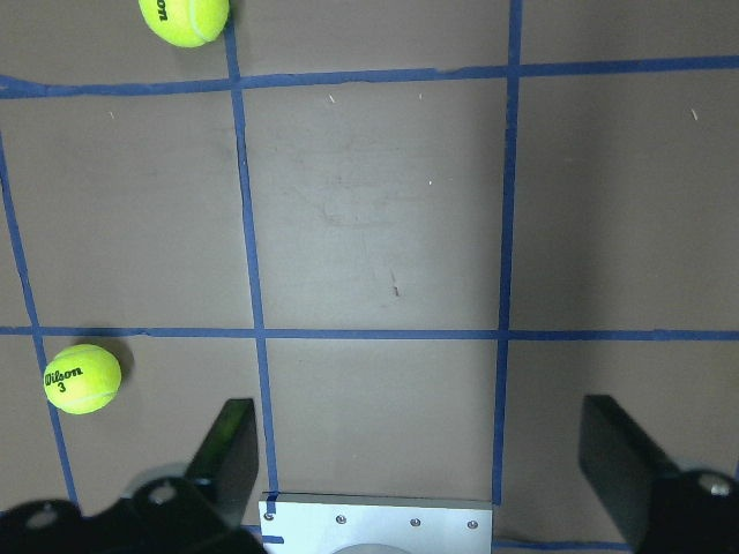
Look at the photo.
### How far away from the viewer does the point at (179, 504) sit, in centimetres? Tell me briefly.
From where the picture was taken, the point at (179, 504) is about 9.6 cm away.

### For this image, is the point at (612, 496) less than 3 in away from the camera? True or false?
false

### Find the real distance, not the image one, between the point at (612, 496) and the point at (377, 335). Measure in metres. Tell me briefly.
The estimated distance from the point at (377, 335) to the point at (612, 496) is 0.407 m.

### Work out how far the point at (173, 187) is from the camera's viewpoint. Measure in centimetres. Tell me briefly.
Looking through the camera, the point at (173, 187) is about 50.2 cm away.

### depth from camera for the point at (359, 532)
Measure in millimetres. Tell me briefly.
From where the picture was taken, the point at (359, 532) is about 582 mm away.

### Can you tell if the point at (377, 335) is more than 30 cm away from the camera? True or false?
true

